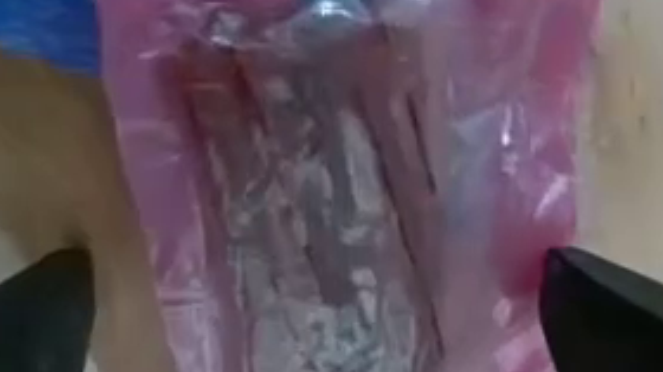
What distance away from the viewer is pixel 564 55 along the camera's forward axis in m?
0.096

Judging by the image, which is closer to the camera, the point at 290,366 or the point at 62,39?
the point at 62,39

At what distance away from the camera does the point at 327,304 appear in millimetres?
105

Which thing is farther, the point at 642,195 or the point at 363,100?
the point at 642,195

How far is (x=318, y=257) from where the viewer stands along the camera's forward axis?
0.102 metres

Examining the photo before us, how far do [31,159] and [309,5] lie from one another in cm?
4.3

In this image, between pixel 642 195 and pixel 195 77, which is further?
pixel 642 195

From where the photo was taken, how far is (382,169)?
3.84 inches

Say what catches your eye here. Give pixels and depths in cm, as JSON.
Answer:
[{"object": "pink candy", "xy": [356, 207], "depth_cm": 9.9}]

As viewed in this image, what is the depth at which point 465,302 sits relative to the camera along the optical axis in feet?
0.358

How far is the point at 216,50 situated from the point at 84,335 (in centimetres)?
4.1

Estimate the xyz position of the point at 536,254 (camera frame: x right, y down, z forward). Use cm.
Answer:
(2.8, 0.9, 11.0)

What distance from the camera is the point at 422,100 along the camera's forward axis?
94 mm

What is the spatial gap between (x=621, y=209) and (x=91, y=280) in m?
0.075

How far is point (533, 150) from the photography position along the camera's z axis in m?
0.102

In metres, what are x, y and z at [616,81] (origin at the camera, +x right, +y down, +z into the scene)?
(0.038, -0.014, 0.107)

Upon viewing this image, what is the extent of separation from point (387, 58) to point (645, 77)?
0.130 feet

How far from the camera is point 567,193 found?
0.107 m
